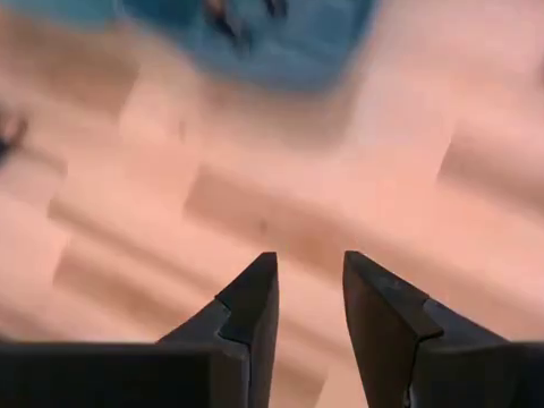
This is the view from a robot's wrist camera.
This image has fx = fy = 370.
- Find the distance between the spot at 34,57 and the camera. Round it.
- about 30 cm
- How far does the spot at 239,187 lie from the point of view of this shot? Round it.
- about 26 cm
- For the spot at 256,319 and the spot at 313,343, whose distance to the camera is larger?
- the spot at 313,343
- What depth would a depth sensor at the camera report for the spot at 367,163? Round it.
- about 25 cm
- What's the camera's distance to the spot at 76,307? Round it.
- about 27 cm
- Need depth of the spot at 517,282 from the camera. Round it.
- about 23 cm
